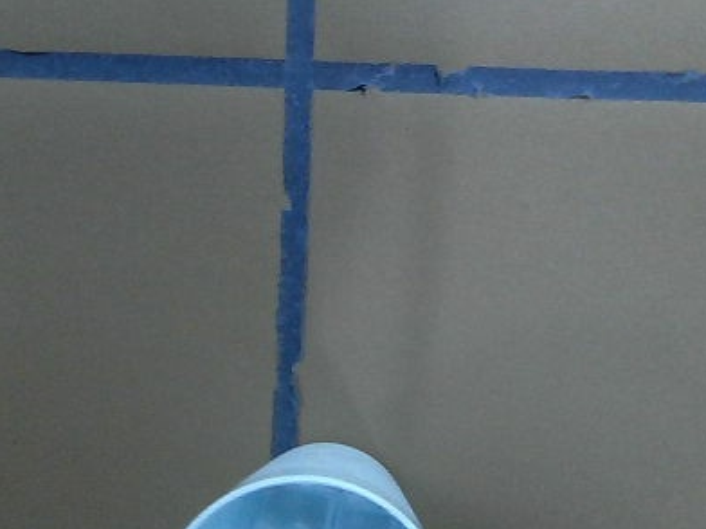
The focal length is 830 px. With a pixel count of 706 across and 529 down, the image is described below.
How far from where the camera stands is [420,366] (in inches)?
11.37

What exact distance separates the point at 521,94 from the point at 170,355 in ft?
0.498

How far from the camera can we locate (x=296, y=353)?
291 mm

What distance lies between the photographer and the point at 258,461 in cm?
29.3

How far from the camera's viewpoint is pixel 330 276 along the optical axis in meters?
0.290

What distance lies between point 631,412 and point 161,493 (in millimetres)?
167

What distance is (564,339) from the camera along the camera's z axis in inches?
11.26

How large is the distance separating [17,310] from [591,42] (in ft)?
0.722

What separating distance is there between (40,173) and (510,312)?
171mm

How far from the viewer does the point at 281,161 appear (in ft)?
0.952

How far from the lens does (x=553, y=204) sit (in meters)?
0.285

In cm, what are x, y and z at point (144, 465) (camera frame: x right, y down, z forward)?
(-7.3, 7.1, 29.5)

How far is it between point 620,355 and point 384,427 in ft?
0.280

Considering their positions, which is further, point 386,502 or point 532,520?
point 532,520

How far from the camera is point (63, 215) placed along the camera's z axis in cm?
29.5

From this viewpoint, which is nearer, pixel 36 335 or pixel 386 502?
pixel 386 502

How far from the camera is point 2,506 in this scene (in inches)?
11.72

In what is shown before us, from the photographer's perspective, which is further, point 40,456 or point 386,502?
point 40,456

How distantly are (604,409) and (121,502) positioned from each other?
173mm

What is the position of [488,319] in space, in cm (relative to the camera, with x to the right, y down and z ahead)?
(4.7, 1.9, 28.7)

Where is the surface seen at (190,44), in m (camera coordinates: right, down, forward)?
(-0.056, -0.076, 0.291)
